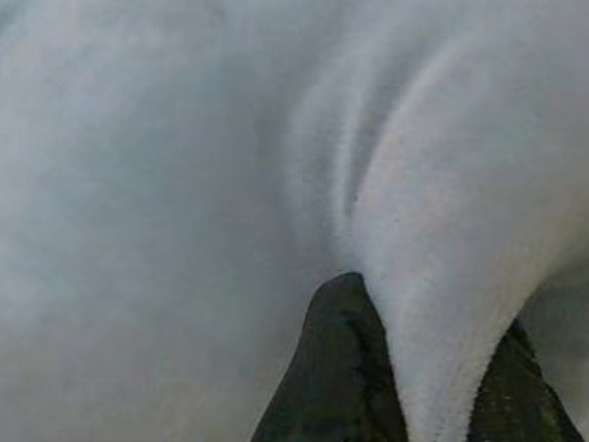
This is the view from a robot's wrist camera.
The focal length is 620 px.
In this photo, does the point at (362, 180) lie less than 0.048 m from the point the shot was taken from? no
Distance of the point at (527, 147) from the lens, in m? 0.083 m
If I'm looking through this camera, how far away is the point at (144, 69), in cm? 12.4 cm
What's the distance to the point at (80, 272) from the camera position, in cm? 10.4 cm
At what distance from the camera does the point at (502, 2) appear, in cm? 10.5 cm
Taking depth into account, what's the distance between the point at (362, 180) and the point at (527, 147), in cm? 2.4 cm
